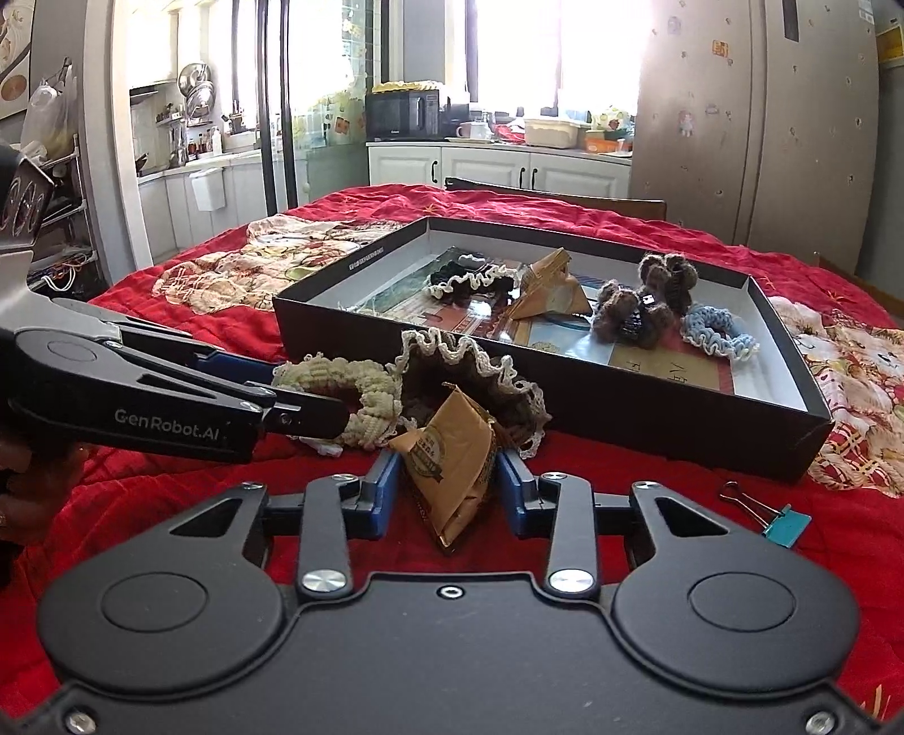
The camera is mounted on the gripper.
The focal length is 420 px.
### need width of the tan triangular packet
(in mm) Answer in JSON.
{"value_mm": 32}

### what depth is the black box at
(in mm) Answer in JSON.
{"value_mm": 179}

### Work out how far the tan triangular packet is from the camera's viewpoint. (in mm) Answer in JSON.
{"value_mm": 133}

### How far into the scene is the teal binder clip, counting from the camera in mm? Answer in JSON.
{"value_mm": 137}

